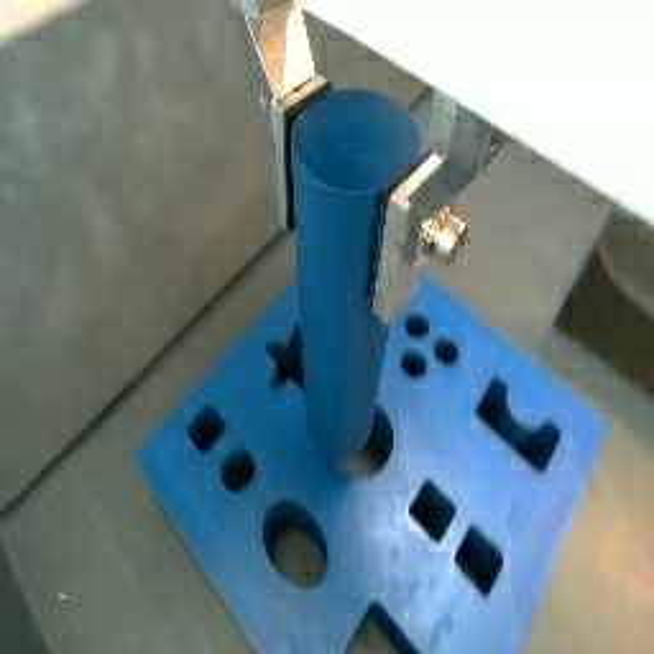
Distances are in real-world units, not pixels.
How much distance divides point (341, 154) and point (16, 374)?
1.083ft

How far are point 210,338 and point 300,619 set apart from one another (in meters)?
0.209

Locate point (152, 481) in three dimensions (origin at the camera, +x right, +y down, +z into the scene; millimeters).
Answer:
(-110, 75, 262)

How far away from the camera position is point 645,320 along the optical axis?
30.3 centimetres

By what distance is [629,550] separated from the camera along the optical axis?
0.281 meters

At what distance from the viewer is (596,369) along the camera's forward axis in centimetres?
34.5

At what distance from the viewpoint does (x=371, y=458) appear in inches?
12.15

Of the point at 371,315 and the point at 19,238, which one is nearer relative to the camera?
the point at 371,315

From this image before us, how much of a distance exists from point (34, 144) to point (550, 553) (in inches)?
18.11

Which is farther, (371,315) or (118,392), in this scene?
(118,392)

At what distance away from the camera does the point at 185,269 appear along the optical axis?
15.06 inches

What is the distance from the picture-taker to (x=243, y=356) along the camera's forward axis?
0.304m

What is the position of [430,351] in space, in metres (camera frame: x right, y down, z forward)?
(0.084, 0.012, 0.301)

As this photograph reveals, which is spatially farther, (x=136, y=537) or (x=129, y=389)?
(x=129, y=389)

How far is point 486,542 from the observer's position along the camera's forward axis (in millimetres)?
244

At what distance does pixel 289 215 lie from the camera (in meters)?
0.149

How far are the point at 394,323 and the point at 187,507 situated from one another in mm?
179

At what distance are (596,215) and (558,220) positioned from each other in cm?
4.2

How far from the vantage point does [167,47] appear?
1.297 feet

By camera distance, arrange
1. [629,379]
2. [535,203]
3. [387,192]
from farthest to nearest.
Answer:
[535,203], [629,379], [387,192]

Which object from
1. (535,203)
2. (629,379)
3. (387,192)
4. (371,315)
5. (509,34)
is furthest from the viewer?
(535,203)

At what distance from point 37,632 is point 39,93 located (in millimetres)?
321

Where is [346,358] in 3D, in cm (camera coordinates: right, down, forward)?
(1.1, 0.9, 16.8)
